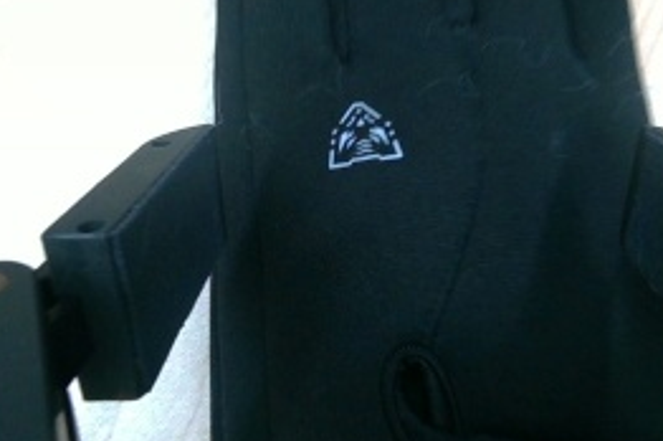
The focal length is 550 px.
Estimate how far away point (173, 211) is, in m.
0.085
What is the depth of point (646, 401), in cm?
10.9
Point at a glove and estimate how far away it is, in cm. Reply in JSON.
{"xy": [449, 338], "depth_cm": 11.4}
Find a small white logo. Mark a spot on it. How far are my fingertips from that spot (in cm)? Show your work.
Where the fingertips would meet: pixel (411, 146), depth ≈ 10.8 cm
Small white logo: pixel (363, 138), depth ≈ 13.6 cm
Forward = object depth - fingertip depth = 13.6 - 10.8 = 2.8 cm
Right of the fingertips ≈ -1.1 cm
Down from the fingertips ≈ -0.3 cm
Straight-line distance = √(forward² + right² + down²) = √(2.8² + (-1.1)² + (-0.3)²) = 3.0 cm
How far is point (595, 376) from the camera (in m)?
0.112
